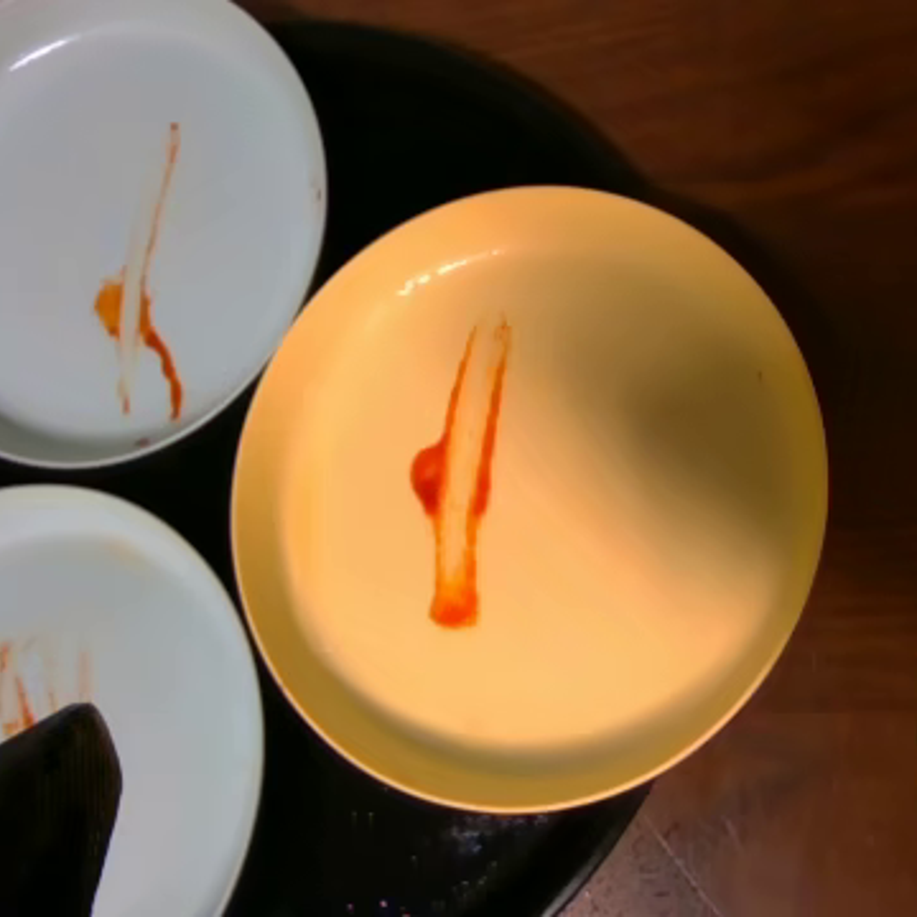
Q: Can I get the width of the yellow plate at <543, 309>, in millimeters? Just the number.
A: 181
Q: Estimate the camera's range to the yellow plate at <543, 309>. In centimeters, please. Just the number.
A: 26.7
